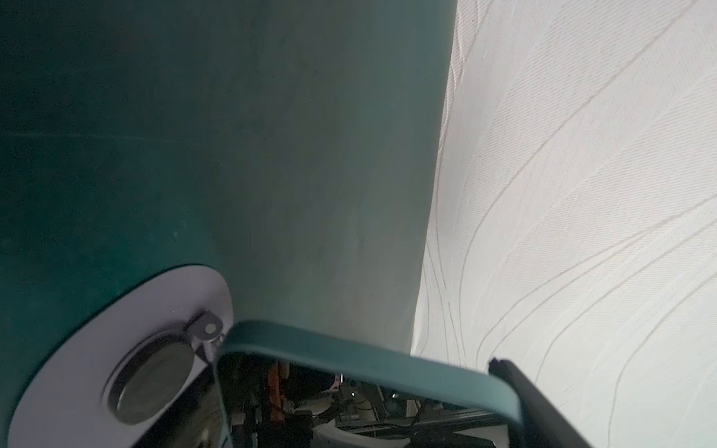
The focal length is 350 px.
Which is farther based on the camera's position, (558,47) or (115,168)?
(558,47)

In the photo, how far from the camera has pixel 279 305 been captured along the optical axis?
0.735 ft

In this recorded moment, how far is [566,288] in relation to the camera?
1.447ft

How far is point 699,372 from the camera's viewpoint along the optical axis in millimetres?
407

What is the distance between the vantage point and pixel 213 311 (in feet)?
0.550

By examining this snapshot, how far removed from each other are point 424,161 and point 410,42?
146 mm

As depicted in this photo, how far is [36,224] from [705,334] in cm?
52.7

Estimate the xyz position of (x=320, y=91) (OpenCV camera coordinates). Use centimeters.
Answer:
(-2.0, -6.4, 17.4)

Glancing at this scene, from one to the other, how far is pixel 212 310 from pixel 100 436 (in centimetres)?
5.5

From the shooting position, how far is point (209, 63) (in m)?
0.116

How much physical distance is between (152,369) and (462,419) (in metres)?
0.126

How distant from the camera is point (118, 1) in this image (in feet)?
0.284

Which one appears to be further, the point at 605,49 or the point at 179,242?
the point at 605,49

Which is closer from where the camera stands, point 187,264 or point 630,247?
point 187,264

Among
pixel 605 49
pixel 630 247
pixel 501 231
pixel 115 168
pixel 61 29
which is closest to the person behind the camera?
pixel 61 29

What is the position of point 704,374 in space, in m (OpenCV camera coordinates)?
(0.378, 0.152, 0.406)

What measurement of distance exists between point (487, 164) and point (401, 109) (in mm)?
167

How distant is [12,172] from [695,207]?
42.4cm

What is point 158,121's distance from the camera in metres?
0.109

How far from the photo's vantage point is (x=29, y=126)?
0.083 m

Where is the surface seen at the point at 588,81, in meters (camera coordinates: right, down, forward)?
(0.189, -0.111, 0.280)

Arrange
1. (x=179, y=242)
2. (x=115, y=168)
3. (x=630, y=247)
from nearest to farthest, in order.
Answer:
(x=115, y=168) → (x=179, y=242) → (x=630, y=247)

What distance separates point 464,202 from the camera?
0.449m
